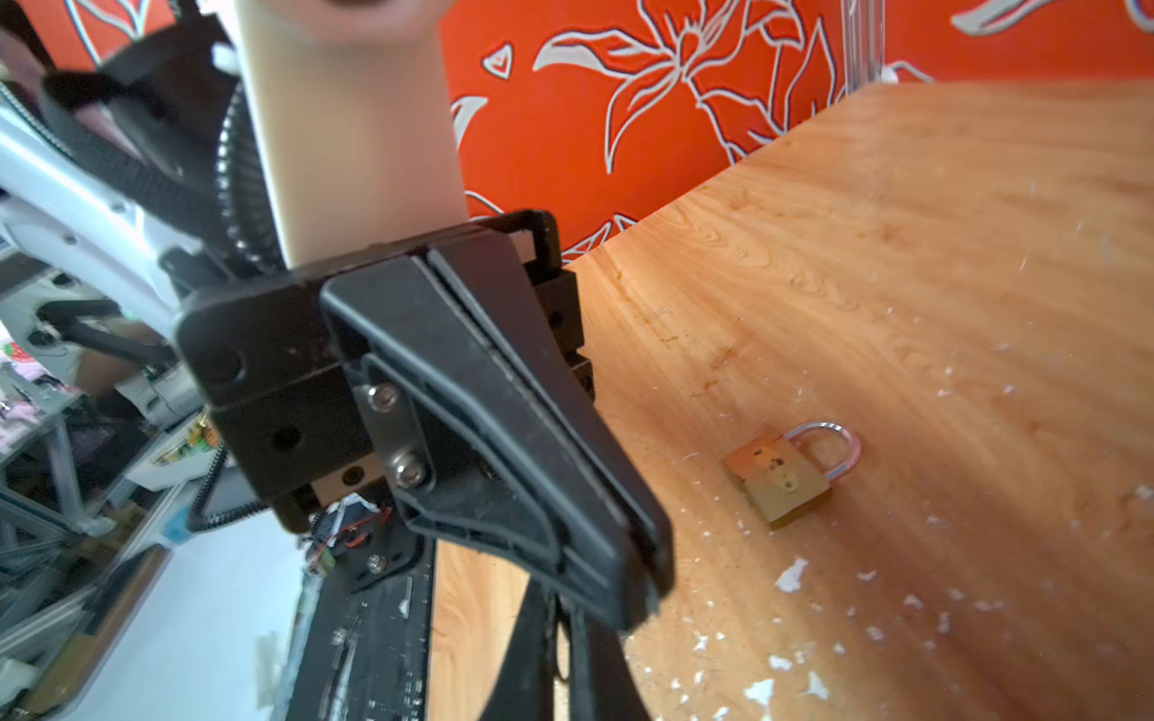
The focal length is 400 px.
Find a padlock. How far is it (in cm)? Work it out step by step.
Pixel: (787, 486)
Edge pixels: (749, 495), (852, 430)
Apparent size = √((852 - 749)² + (495 - 430)²) = 122 px
True size ≈ 7.8 cm
Distance = focal length × true size / apparent size = 400 × 7.8 / 122 = 25.6 cm
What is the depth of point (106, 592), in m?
0.536
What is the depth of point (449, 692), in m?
0.252
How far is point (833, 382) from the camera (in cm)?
28.3
